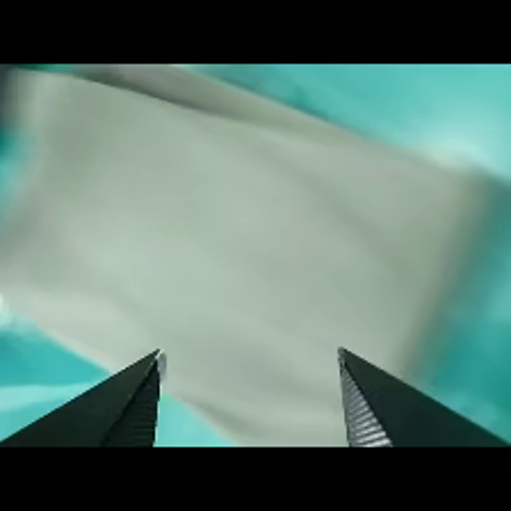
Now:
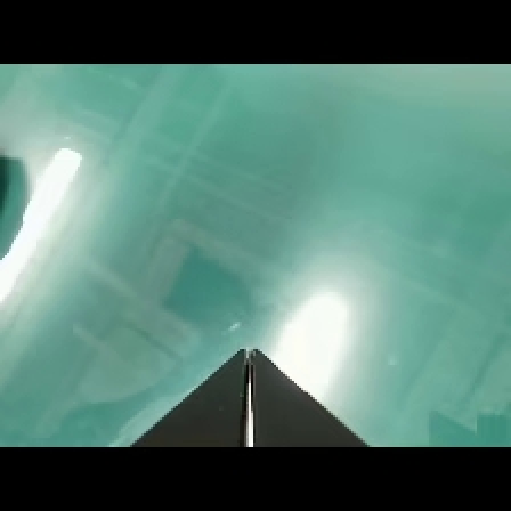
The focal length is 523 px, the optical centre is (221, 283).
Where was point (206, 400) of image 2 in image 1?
on the gripper
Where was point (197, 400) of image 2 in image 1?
on the gripper
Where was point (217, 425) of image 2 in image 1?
on the gripper
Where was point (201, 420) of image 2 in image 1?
on the gripper
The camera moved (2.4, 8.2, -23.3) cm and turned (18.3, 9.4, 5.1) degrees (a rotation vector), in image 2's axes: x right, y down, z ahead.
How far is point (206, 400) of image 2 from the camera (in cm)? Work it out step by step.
Match in image 1: it moves with the camera, so can't triangulate
Depth by eye ≈ 12.8 cm
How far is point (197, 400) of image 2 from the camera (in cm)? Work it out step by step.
Match in image 1: it moves with the camera, so can't triangulate
Depth by eye ≈ 12.8 cm
